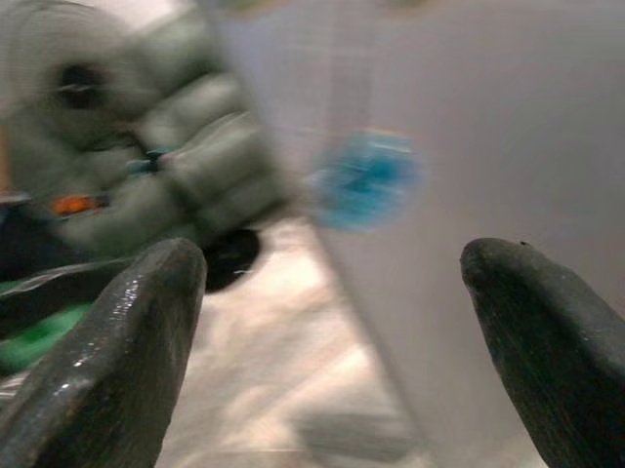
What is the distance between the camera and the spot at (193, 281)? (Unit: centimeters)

Approximately 9.0 cm.

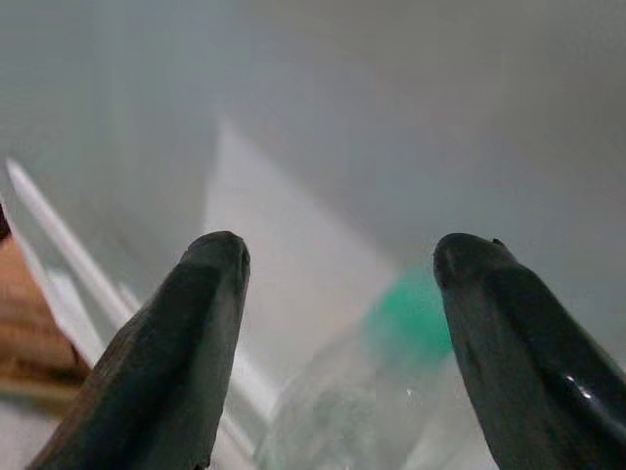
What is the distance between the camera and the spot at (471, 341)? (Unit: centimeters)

Approximately 7.7 cm.

